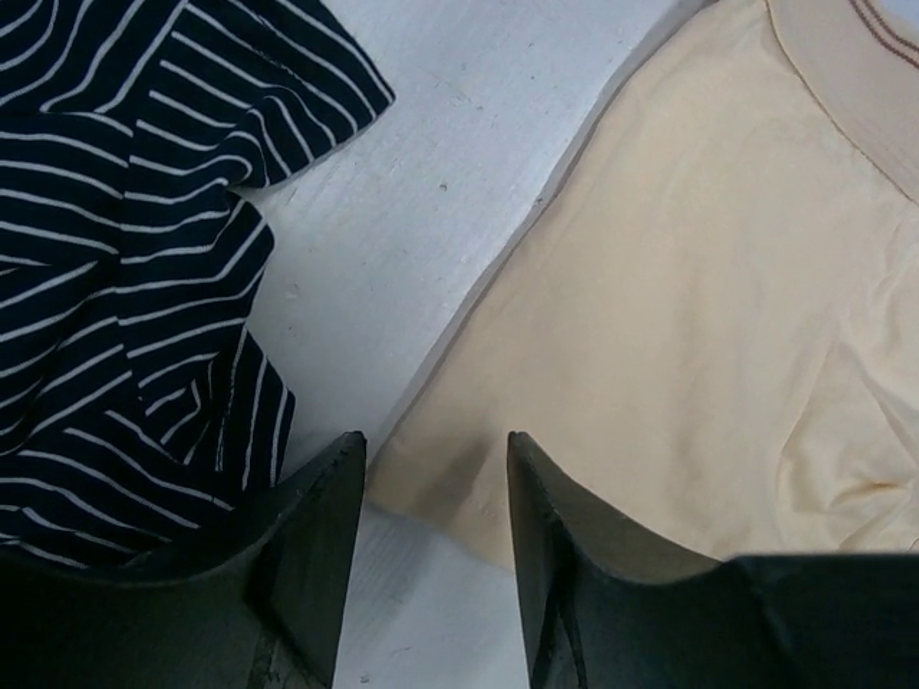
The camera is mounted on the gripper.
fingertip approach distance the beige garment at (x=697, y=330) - 42 mm.
